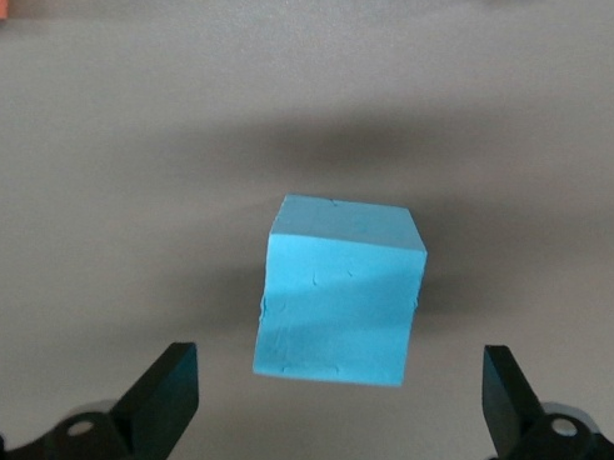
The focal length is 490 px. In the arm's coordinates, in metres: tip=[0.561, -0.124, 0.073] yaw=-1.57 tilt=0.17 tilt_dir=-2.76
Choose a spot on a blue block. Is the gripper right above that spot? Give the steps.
Blue block: at (345, 261)
Going straight down, the gripper lands at: (341, 317)
Error right in the image ≈ 0.002 m
Error up in the image ≈ 0.023 m
Image right, in the arm's axes = (cos(yaw), sin(yaw)) = (cos(-1.57), sin(-1.57)) = (0.001, -1.000)
Image up, in the arm's axes = (-sin(yaw), cos(yaw)) = (1.000, 0.001)
Move = error right × image right + error up × image up = 0.002 × (0.001, -1.000) + 0.023 × (1.000, 0.001) = (0.023, -0.002) m
New position = tip + move = (0.561, -0.124) + (0.023, -0.002) = (0.584, -0.126) m
Distance to move = √(0.023² + (-0.002)²) = 0.023 m
Lined up (within 0.02 m)? 0.023 ≥ 0.02, so no
